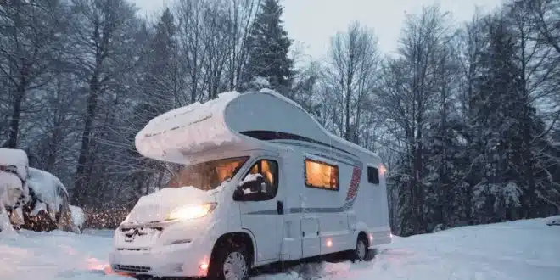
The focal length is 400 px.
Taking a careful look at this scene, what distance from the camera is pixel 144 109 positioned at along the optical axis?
60.6 ft

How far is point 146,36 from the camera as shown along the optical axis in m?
20.5

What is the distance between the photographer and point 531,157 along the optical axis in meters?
24.3

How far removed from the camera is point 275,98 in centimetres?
768

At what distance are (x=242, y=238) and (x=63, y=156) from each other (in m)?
20.5

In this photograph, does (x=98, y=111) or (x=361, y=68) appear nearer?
(x=98, y=111)

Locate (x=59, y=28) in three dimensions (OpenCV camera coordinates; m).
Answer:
(-6.05, -3.07, 11.02)

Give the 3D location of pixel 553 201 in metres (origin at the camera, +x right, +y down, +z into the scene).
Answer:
(17.88, 4.02, 26.20)

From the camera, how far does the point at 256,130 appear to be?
7.04 meters

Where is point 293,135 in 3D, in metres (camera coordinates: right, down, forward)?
(0.26, -0.09, 7.98)

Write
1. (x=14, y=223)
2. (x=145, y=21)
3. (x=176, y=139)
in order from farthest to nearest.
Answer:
1. (x=145, y=21)
2. (x=14, y=223)
3. (x=176, y=139)

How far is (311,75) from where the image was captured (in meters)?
26.6

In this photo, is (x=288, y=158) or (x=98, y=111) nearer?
(x=288, y=158)

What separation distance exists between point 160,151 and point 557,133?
25.5 metres

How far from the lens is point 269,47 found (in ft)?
71.8

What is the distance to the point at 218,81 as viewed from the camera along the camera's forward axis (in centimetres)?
1819

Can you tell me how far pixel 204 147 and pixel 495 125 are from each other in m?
24.3

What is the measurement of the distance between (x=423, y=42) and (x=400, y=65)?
2052 millimetres

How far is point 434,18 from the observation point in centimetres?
2544

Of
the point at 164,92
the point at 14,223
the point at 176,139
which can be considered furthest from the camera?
the point at 164,92

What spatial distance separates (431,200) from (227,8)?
19.4m

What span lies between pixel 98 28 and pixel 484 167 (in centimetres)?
2629
